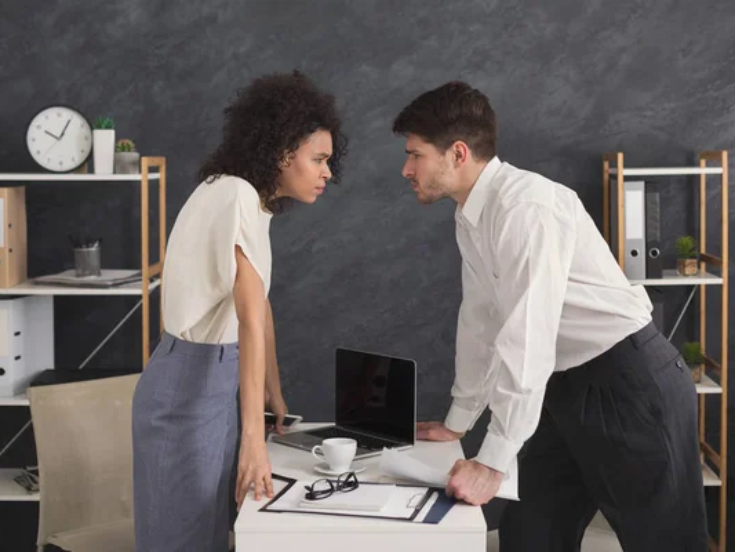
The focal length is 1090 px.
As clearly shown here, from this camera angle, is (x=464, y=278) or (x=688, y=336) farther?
(x=688, y=336)

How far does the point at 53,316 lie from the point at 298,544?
86.3 inches

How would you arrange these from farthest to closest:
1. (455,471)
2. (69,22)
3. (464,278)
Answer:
(69,22)
(464,278)
(455,471)

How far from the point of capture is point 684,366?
2.62 m

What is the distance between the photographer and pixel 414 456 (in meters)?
2.62

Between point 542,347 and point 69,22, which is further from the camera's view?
point 69,22

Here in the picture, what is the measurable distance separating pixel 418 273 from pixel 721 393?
1.16 meters

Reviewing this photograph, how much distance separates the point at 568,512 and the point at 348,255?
1479 millimetres

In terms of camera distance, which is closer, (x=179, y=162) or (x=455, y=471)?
(x=455, y=471)

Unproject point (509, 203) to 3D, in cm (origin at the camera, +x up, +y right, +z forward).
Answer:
(16, 31, 236)

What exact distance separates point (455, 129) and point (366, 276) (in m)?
1.50

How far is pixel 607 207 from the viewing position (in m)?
3.92

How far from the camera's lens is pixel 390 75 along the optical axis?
12.8 ft

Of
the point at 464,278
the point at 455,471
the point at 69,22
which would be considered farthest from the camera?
the point at 69,22

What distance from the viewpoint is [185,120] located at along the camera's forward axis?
3939 millimetres

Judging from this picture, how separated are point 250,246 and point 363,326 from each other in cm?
180

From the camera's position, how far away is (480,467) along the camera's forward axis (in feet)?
7.38

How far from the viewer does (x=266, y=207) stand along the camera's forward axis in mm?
2474

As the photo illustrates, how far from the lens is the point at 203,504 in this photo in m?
2.38

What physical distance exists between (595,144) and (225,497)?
2.10 m

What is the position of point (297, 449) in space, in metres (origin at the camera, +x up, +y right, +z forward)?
(-0.43, -0.17, 2.68)

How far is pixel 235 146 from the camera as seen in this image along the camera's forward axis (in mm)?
2410

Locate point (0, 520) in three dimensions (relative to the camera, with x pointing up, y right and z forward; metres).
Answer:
(-0.91, -1.37, 4.07)
